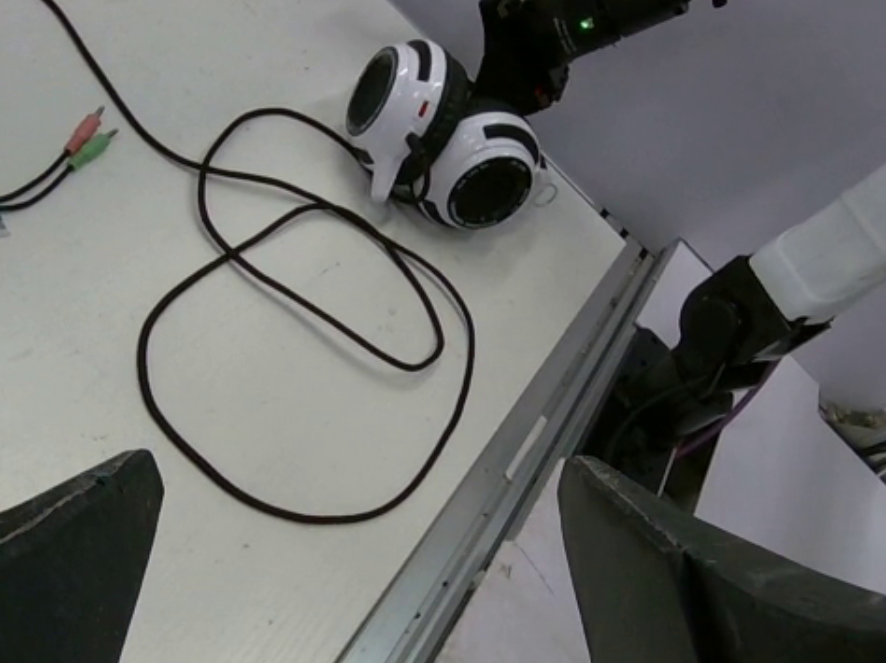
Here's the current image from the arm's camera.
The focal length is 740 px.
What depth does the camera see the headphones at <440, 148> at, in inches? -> Maybe 20.1 inches.
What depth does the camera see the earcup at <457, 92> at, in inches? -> Maybe 19.8 inches.
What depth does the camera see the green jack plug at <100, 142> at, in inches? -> Maybe 17.0 inches.
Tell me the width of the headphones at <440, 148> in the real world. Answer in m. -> Somewhere near 0.093 metres.
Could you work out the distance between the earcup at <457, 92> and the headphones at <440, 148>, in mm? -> It's about 39 millimetres.
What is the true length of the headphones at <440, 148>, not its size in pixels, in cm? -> Around 14.8 centimetres, longest side.
